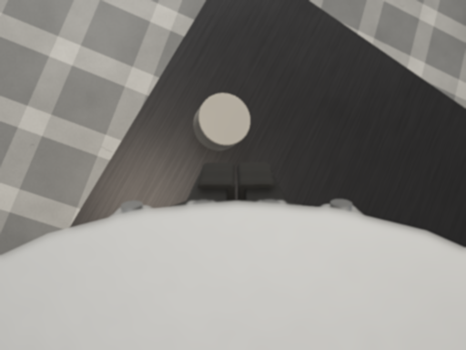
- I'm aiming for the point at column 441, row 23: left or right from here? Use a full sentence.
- To reach the point at column 441, row 23, the hand has to go right.
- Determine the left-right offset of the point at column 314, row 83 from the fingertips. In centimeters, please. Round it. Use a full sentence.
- The off-center distance of the point at column 314, row 83 from the gripper centerline is 6 cm to the right.
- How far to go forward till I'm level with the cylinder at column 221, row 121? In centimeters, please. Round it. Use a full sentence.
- The fingertips would draw level with the cylinder at column 221, row 121 after a forward move of 15 cm.
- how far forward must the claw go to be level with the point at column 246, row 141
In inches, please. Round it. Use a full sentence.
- The axial distance from the jaws to the point at column 246, row 141 is 7 in.
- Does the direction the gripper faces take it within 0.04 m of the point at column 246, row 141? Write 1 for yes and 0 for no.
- 1
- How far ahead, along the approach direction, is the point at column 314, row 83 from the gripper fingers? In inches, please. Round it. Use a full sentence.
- Along the tool axis, the point at column 314, row 83 sits beyond the tool tip by 8 in.
